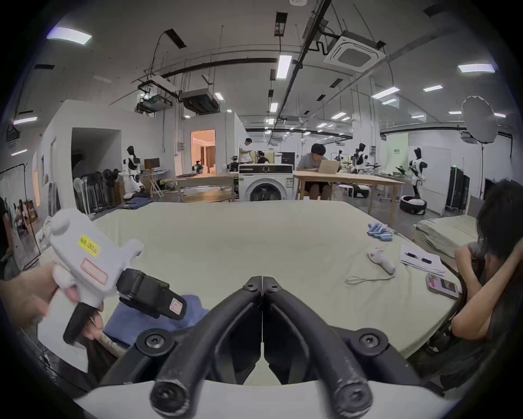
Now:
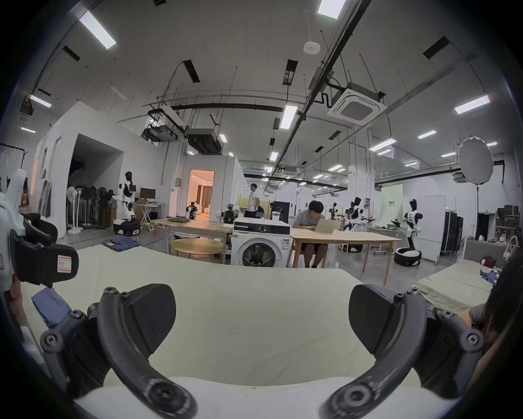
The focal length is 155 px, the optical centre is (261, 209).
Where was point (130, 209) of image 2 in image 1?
[137, 180]
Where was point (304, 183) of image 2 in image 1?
[308, 133]
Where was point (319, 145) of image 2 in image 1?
[320, 93]
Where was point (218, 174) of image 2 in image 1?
[219, 131]
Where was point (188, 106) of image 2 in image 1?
[178, 71]
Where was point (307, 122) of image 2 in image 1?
[305, 71]
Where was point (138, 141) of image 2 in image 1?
[133, 117]
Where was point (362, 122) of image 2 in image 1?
[362, 69]
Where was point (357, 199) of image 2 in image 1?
[361, 145]
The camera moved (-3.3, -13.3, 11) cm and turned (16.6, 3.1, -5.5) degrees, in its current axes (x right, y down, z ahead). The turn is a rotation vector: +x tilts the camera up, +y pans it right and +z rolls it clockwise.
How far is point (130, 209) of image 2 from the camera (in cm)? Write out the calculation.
Same point in image 1: (137, 180)
Lens distortion: too large to triangulate
Depth by eye ≈ 293.6 cm
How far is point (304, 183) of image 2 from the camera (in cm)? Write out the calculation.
Same point in image 1: (308, 133)
Lens distortion: too large to triangulate
Depth by eye ≈ 823.7 cm
